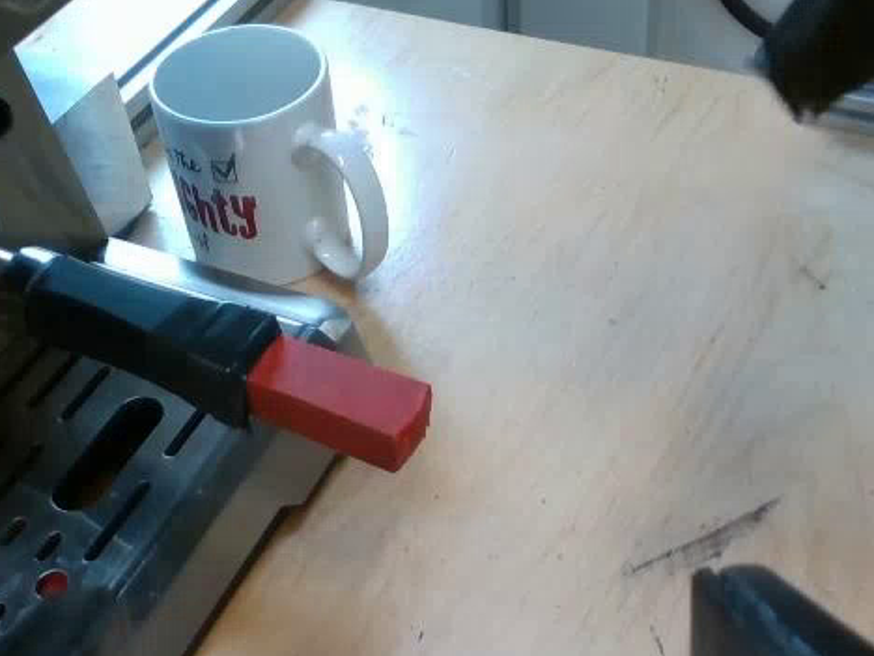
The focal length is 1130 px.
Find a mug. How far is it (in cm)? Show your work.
Position in the image: (245, 148)
Edges: (229, 27), (305, 277)
Size in the image = √((305 - 229)² + (277 - 27)²) = 261 px
Real size ≈ 12.1 cm
Depth = focal length · real size / size in the image = 1130 · 12.1 / 261 = 52.4 cm
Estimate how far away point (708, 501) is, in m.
0.446
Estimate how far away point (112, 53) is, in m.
0.706
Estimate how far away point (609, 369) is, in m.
0.497
